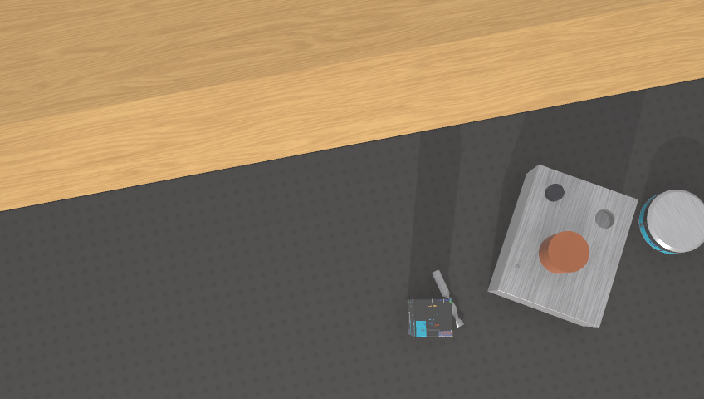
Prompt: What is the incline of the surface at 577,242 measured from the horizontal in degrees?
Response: 0

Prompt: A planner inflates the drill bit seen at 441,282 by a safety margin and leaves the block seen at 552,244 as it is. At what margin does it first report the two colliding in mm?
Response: 49

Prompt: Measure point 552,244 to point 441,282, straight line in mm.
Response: 163

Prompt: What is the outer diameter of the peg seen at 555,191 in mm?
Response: 22

